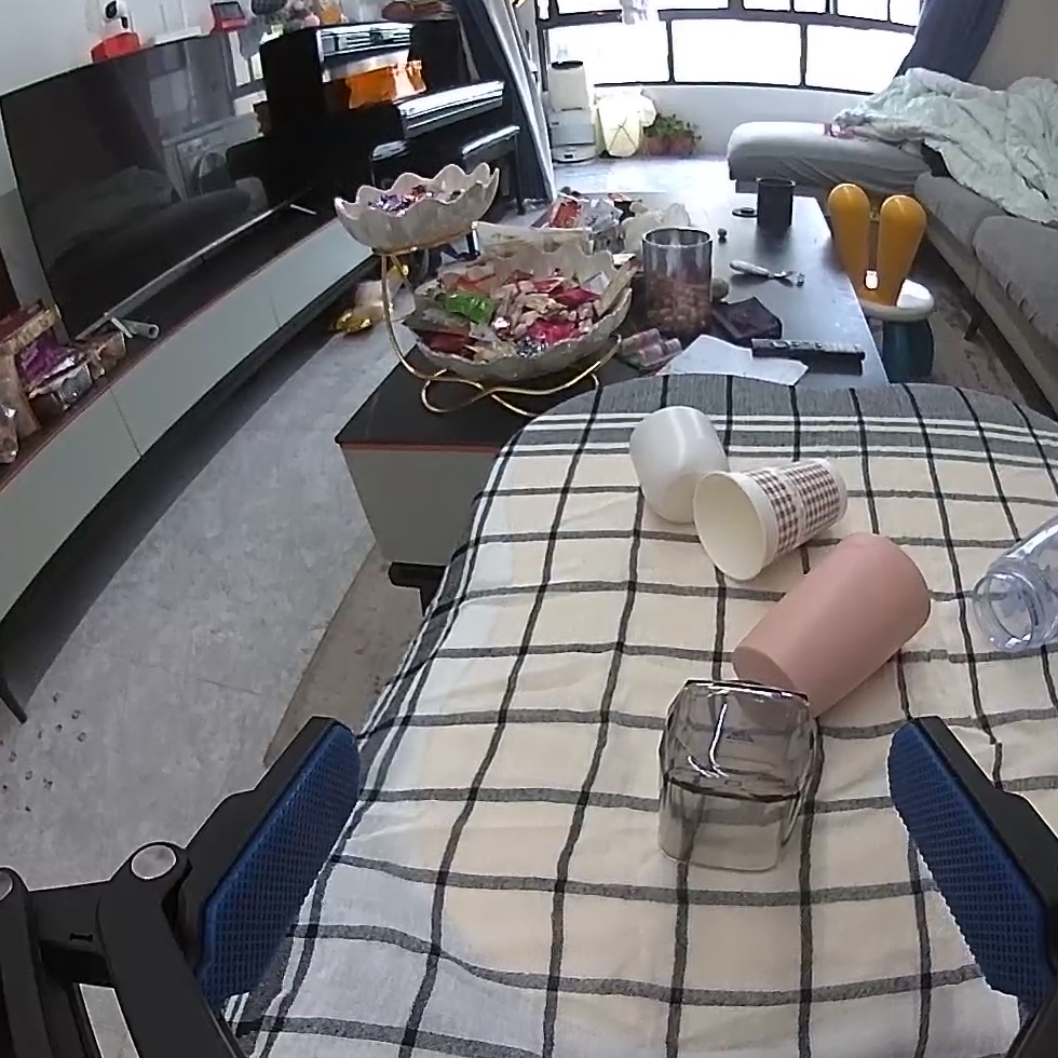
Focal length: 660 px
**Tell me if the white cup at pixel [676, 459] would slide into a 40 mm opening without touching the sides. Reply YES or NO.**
NO

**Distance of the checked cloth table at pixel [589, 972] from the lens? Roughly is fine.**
26 cm

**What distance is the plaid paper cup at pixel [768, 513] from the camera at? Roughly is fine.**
41 cm

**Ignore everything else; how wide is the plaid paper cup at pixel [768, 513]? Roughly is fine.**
6 cm

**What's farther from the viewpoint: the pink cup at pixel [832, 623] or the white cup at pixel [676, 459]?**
the white cup

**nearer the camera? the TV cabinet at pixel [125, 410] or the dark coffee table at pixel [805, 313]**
the dark coffee table

